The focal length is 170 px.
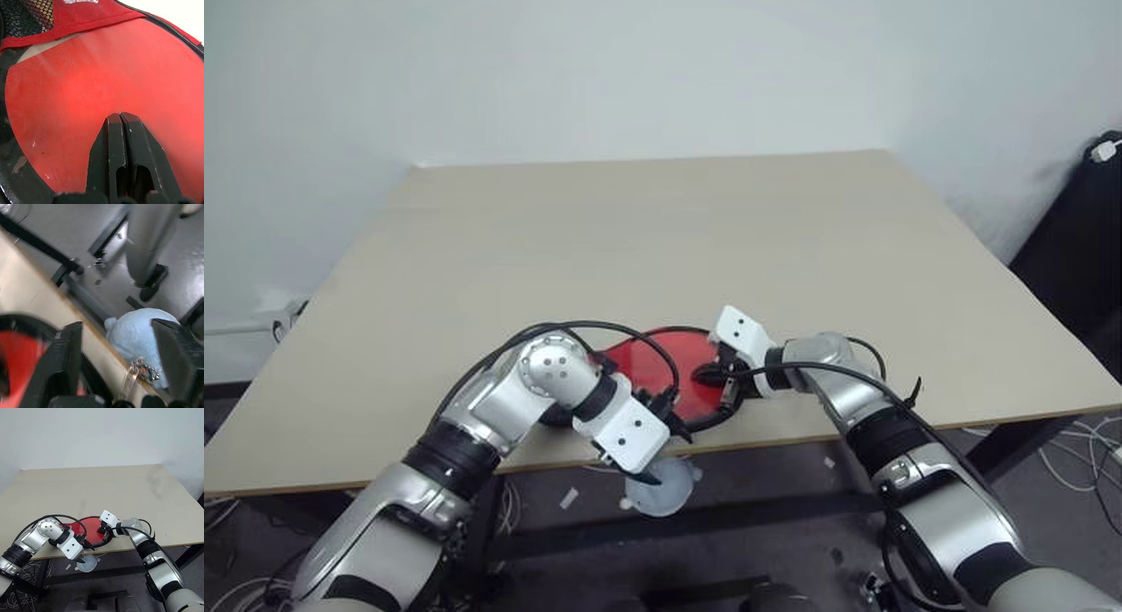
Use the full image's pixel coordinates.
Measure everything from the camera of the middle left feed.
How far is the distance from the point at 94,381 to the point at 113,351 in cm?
3.2

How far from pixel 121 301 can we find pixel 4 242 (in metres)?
0.71

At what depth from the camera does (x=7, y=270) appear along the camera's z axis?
20.9 centimetres

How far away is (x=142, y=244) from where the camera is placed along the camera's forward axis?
35.2cm

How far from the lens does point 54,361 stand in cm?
6.6

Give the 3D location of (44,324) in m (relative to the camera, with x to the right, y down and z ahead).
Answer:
(-0.051, 0.016, 0.151)

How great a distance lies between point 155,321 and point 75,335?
5.1 centimetres

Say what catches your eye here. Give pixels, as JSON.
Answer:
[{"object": "pale blue pouch", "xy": [143, 336]}, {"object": "small chain", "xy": [139, 371]}]

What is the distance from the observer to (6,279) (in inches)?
8.15

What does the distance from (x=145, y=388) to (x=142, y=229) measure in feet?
0.95

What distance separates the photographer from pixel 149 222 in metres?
0.30

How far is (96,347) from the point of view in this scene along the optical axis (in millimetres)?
149

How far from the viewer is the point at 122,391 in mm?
134

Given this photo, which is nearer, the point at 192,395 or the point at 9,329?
the point at 192,395

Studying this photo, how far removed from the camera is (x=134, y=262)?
1.424 feet

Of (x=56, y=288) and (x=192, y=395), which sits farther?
(x=56, y=288)

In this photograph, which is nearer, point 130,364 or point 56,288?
point 130,364

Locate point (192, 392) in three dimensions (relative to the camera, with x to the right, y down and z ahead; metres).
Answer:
(0.034, 0.033, 0.063)
